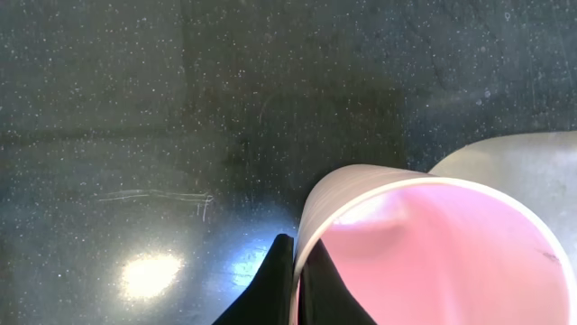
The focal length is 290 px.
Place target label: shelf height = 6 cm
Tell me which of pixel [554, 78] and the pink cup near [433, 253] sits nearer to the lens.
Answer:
the pink cup near [433, 253]
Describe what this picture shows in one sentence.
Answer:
A black gripper is at the rim of a pink cup on a dark, speckled, shiny surface, with part of a pale rounded object beside it.
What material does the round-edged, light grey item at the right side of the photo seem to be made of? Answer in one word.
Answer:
Ceramic
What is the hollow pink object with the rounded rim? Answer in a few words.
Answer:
A pink cup
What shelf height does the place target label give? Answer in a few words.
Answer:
6 cm
